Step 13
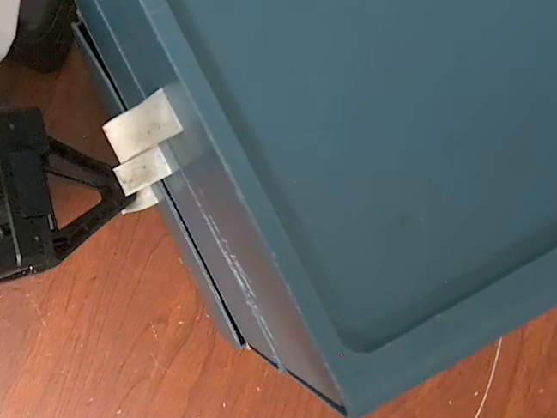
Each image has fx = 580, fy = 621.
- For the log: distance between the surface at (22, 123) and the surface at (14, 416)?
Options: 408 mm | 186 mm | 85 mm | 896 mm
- 186 mm
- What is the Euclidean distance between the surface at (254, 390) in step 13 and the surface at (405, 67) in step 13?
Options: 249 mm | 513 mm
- 249 mm
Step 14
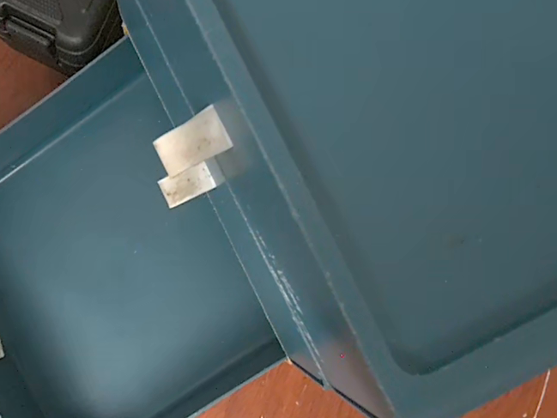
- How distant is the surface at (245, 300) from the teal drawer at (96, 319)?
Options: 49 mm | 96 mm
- 96 mm
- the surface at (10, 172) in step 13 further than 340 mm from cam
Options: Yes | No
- No
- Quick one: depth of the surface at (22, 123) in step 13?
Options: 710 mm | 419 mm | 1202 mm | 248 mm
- 248 mm
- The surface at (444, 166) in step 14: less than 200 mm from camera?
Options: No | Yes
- Yes
